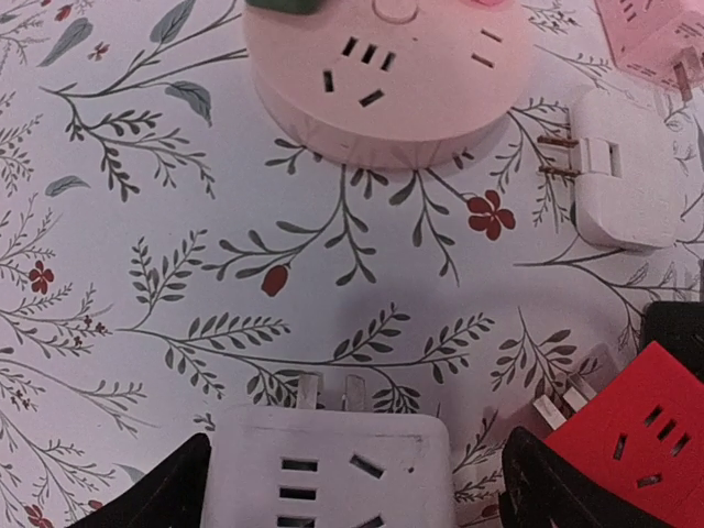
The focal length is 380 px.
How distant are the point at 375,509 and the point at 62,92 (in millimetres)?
195

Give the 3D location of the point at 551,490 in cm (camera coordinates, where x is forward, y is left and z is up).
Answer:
(6.4, -4.4, -5.0)

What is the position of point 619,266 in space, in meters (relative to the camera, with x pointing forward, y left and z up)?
(0.133, -0.114, -0.002)

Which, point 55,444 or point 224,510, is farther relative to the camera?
point 55,444

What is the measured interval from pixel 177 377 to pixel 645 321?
0.194m

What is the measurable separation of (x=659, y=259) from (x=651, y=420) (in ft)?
0.333

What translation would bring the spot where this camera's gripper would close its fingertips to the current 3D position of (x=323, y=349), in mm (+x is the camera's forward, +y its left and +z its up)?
(30, 11, 24)

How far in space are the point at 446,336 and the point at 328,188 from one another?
65 mm

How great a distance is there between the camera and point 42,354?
115 millimetres

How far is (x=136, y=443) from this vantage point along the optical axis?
0.116 meters

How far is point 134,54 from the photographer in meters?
0.124

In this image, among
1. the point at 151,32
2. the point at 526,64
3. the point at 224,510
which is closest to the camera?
the point at 224,510

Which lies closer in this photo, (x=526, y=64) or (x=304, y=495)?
(x=304, y=495)

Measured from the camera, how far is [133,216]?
121 mm

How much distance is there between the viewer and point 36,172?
119mm

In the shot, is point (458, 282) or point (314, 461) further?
point (458, 282)

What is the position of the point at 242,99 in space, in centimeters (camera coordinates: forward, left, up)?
(12.6, 4.1, 6.0)

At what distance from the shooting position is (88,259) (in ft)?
0.390

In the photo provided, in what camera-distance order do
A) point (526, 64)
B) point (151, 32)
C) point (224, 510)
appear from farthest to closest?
1. point (151, 32)
2. point (526, 64)
3. point (224, 510)

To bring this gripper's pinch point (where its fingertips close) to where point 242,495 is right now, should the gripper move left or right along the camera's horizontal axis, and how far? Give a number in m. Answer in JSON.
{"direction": "left", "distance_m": 0.025}

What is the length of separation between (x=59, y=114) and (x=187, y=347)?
11.8 centimetres

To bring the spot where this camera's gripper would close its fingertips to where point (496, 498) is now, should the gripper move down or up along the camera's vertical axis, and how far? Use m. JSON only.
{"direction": "down", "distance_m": 0.043}

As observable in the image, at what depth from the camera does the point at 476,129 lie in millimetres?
102

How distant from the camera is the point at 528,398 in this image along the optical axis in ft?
0.416

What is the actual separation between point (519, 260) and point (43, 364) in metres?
0.195

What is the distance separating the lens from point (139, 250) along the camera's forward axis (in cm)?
12.1

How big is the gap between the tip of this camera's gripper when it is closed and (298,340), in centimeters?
4.4
